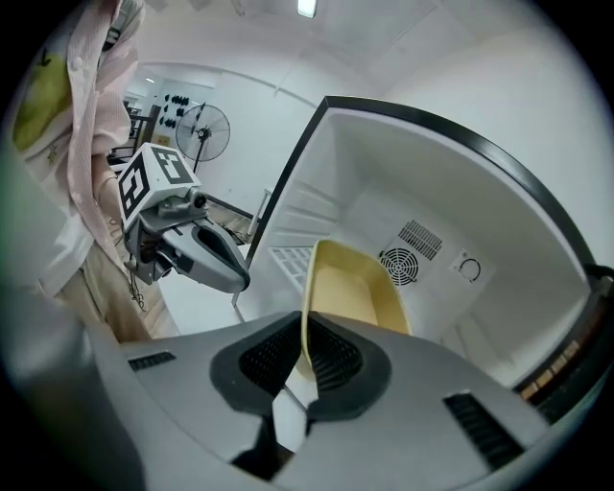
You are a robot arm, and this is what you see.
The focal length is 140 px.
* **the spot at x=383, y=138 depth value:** 5.7 inches
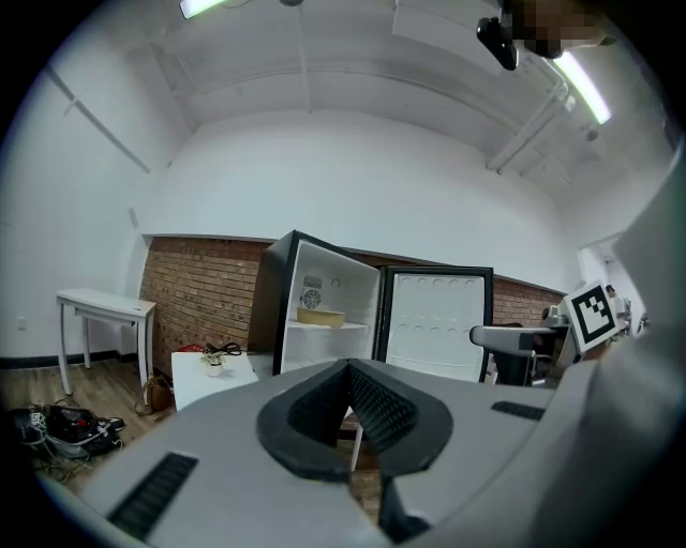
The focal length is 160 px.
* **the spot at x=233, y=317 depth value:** 42.0 inches
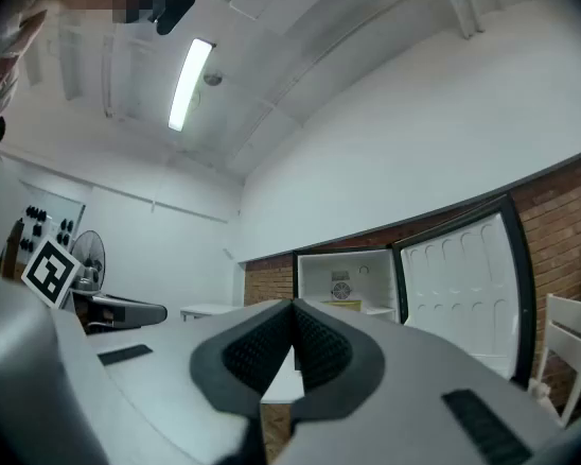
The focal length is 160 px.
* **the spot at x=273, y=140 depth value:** 85.6 inches
